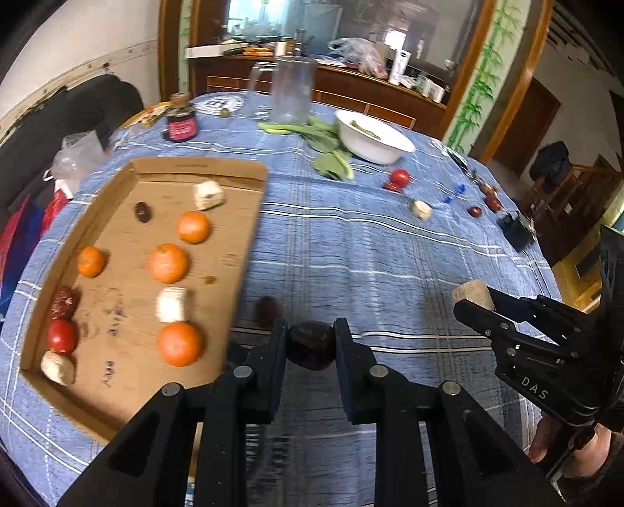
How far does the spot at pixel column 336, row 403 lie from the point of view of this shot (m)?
Roughly 0.160 metres.
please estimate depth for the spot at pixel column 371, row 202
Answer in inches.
It's about 12.3 inches away.
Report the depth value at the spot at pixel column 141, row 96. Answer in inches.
Approximately 32.7 inches.
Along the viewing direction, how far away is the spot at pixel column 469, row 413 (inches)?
2.0 inches, roughly.
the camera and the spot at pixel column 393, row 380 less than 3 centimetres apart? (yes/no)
no
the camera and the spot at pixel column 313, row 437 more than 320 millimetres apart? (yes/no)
no
